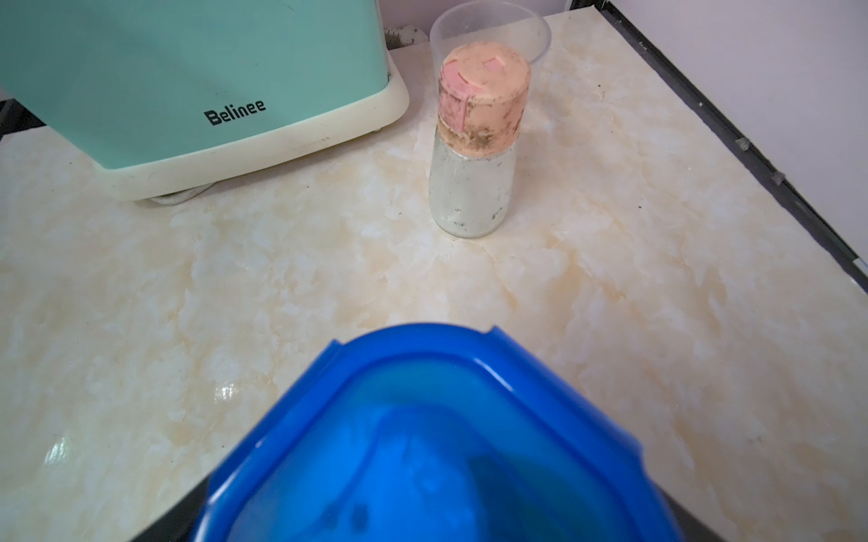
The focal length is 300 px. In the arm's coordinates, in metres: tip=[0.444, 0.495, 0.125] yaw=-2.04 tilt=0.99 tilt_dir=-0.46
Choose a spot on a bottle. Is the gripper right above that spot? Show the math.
Bottle: pixel (483, 72)
Where the gripper would land: (426, 441)
Gap right in the picture ≈ 0.029 m
Gap up in the picture ≈ 0.151 m
Picture right, in the arm's axes = (cos(yaw), sin(yaw)) = (cos(-2.04), sin(-2.04)) = (-0.452, -0.892)
Picture up, in the arm's axes = (-sin(yaw), cos(yaw)) = (0.892, -0.452)
Move = gap right · picture right + gap up · picture up = 0.029 · (-0.452, -0.892) + 0.151 · (0.892, -0.452) = (0.122, -0.094) m
Goal = tip + move = (0.444, 0.495) + (0.122, -0.094) = (0.566, 0.401) m
Distance to move = √(0.122² + (-0.094)²) = 0.154 m
Lined up (within 0.02 m)? 0.154 ≥ 0.02, so no
